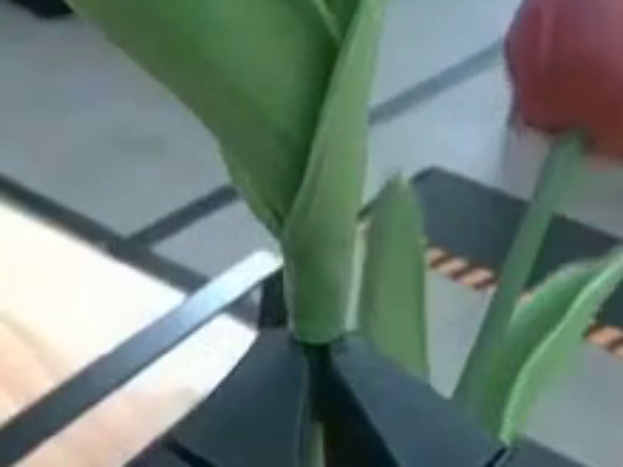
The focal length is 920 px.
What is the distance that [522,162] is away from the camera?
2.695 metres

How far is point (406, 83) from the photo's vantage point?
10.164 feet

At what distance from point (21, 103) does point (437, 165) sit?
1.209 metres

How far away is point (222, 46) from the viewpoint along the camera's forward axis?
11.0 centimetres

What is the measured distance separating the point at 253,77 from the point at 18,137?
2.482 m

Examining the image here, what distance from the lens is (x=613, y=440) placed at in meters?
1.735

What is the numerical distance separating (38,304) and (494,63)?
322.2 cm

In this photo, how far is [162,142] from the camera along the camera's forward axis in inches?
99.40

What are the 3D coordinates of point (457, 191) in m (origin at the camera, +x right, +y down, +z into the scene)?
(0.387, -0.115, 2.510)

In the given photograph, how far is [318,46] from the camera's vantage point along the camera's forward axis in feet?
0.368

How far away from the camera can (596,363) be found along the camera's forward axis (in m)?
1.928

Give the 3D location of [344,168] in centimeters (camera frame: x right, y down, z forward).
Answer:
(0.4, -0.8, 11.4)

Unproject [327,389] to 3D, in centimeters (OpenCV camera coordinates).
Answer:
(0.1, 1.5, 9.2)

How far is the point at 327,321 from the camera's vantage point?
11.3cm

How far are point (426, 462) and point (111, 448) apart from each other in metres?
0.195

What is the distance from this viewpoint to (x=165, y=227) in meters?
2.160

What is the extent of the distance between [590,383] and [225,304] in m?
1.712
